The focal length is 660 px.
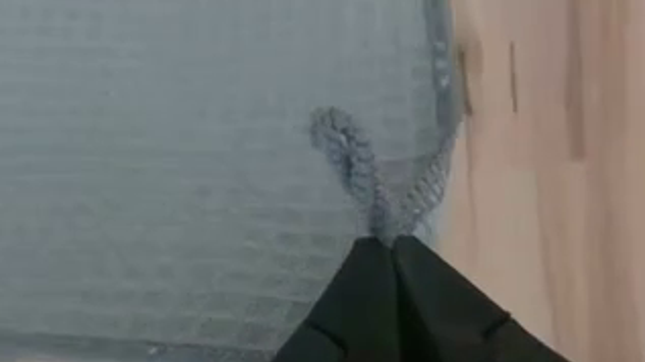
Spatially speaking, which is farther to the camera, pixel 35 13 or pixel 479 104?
pixel 479 104

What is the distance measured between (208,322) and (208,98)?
0.250 ft

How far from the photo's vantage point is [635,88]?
0.269 m

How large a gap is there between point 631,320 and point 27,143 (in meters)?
0.247

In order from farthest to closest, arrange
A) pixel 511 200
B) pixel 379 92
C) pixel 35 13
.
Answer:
pixel 511 200 → pixel 379 92 → pixel 35 13

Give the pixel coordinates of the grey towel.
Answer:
[369,184]

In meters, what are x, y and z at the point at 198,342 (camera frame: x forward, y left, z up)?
(0.228, 0.042, -0.055)

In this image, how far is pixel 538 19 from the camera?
255 mm

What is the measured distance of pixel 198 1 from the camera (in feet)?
0.719

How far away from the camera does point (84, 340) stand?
0.221 metres

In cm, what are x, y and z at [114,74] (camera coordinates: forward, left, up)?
(21.6, 6.9, 3.5)

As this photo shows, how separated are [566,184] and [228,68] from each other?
143mm

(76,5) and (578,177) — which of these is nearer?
(76,5)

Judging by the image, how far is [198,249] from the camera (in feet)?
0.739

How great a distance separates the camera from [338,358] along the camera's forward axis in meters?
0.067

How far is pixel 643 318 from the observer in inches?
11.19

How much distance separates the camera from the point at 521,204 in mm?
263
